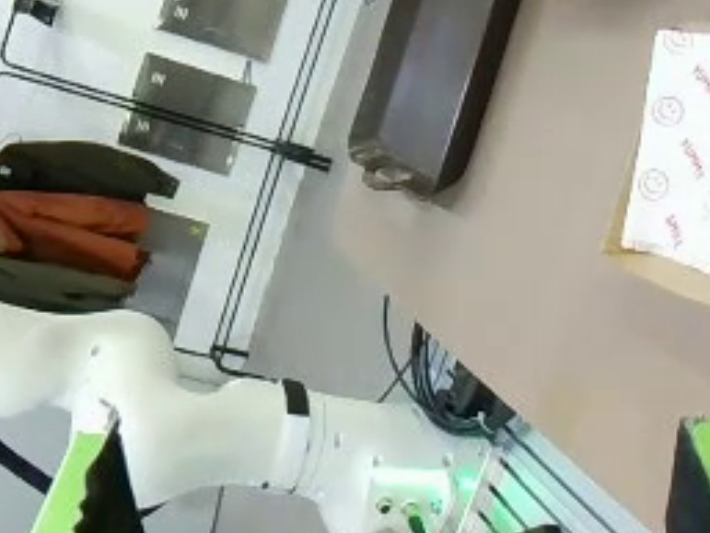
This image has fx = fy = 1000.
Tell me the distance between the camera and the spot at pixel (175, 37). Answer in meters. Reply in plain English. 4.07 m from the camera.
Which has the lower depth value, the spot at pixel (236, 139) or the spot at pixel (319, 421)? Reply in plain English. Looks like the spot at pixel (319, 421).
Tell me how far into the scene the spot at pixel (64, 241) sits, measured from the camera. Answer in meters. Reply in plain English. It's 3.94 m away.
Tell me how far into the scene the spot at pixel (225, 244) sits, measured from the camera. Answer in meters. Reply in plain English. Looks like 4.34 m.
